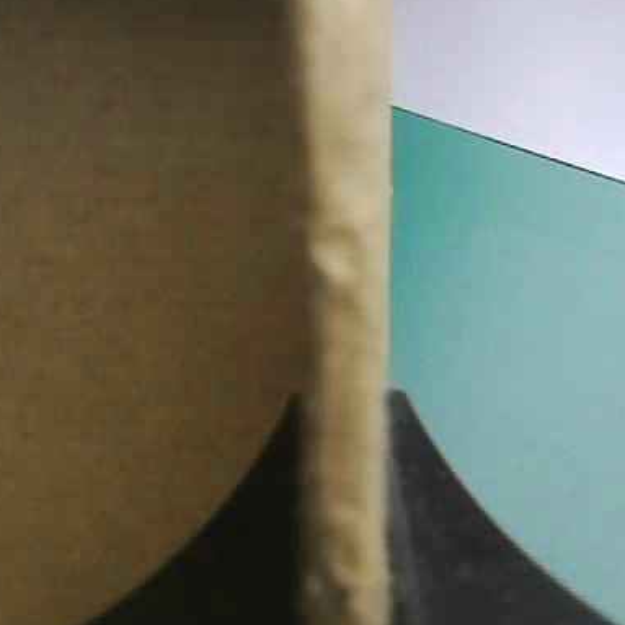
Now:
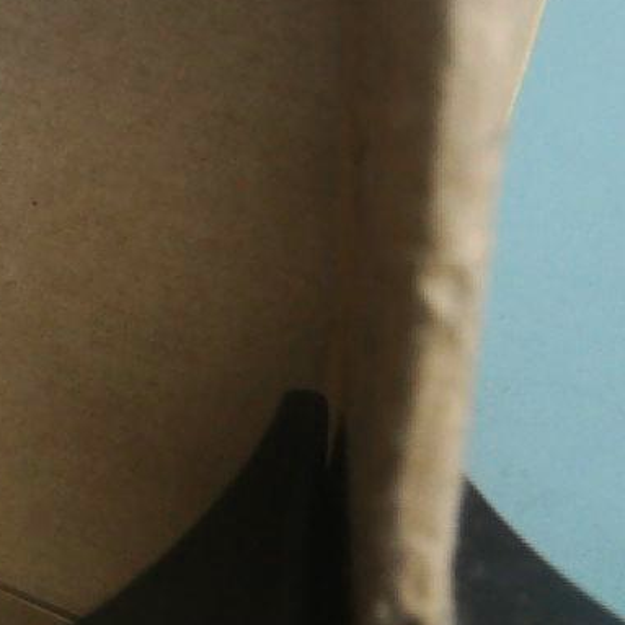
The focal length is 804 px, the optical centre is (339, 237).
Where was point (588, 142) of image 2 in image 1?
[534, 430]
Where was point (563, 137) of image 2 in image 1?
[514, 427]
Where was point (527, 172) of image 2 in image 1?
[486, 456]
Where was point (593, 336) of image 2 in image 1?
hidden
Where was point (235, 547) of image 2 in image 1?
on the gripper
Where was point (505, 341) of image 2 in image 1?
hidden
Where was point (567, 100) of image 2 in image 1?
[514, 397]
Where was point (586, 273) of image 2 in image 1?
[541, 541]
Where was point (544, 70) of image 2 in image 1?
[494, 375]
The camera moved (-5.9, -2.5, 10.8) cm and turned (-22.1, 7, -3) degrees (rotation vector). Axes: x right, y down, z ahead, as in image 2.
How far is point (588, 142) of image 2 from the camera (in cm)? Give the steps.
Match in image 1: (534, 430)
Lens distortion: small
Without the rotation = (534, 430) rotated by (22.1, -7, 3) degrees = (427, 121)
Shift in x = 427 − 588 = -161 px
Pixels from centre = 427 − 339 = 88 px
Depth = (focal length × move right − pixels from centre × move ahead) / shift = (804 × (-5.9) − 88 × 10.8) / (-161) = (-4743.6 − 950.4) / (-161) = -5694 / (-161) = 35.4 cm
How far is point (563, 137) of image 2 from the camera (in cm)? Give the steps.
Match in image 1: (514, 427)
Lens distortion: small
Without the rotation = (514, 427) rotated by (22.1, -7, 3) degrees = (408, 118)
Shift in x = 408 − 563 = -155 px
Pixels from centre = 408 − 339 = 69 px
Depth = (focal length × move right − pixels from centre × move ahead) / shift = (804 × (-5.9) − 69 × 10.8) / (-155) = (-4743.6 − 745.2) / (-155) = -5488.8 / (-155) = 35.4 cm
